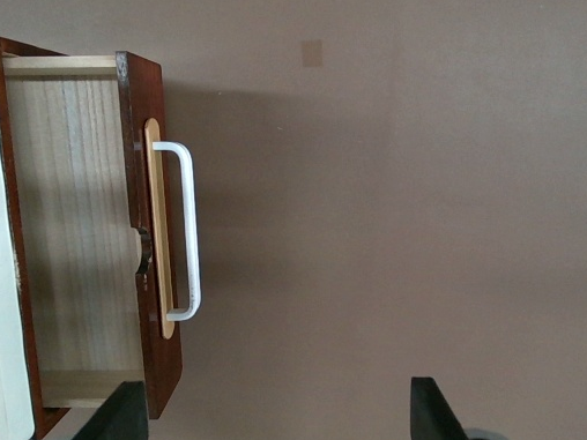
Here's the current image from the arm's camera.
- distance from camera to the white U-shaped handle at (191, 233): 0.412m
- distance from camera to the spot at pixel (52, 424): 0.435m
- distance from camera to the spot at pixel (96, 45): 0.532m
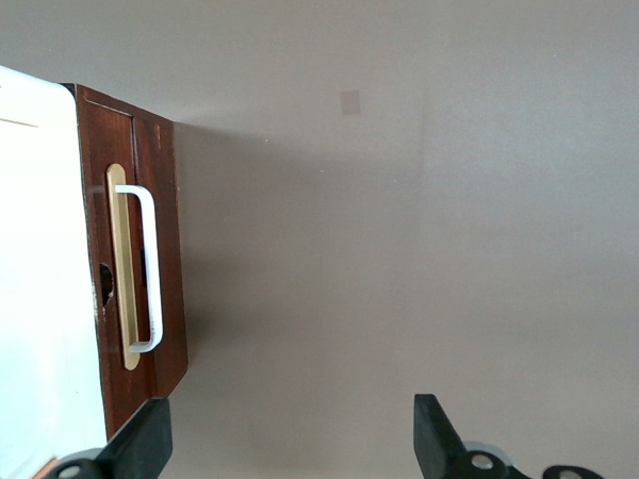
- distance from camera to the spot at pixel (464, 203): 0.543m
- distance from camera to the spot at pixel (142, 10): 0.521m
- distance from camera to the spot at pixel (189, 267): 0.568m
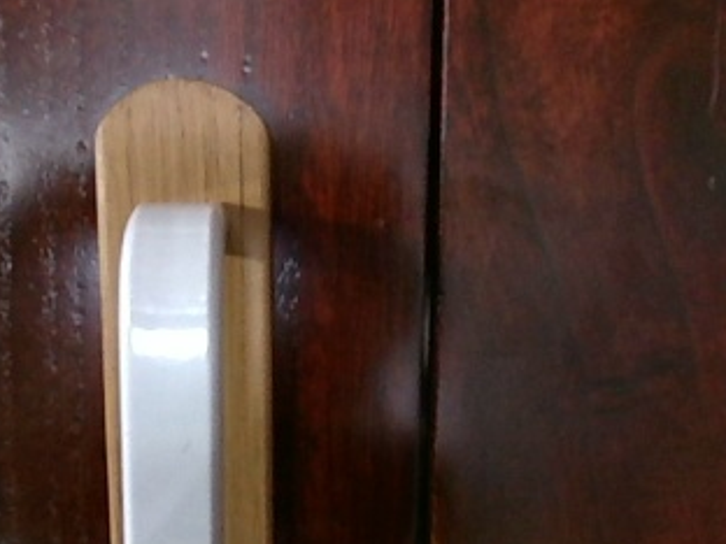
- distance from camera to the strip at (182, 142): 0.150m
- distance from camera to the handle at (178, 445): 0.125m
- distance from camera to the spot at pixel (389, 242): 0.157m
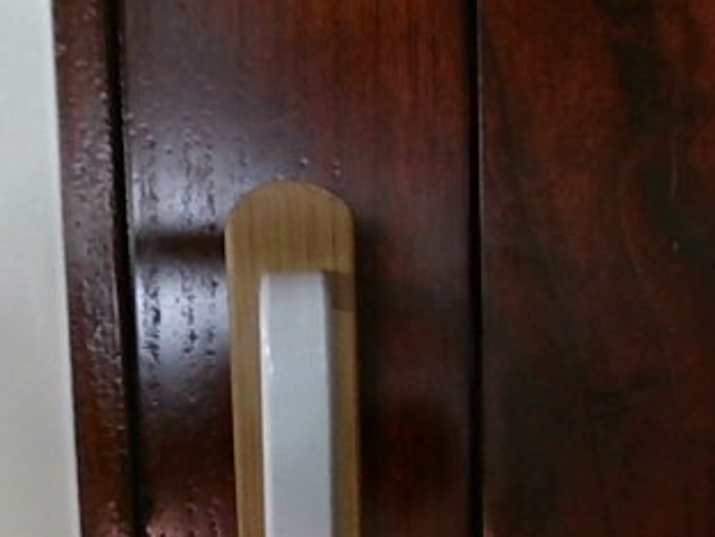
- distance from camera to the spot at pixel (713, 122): 0.209m
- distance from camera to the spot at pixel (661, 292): 0.209m
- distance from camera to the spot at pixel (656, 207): 0.209m
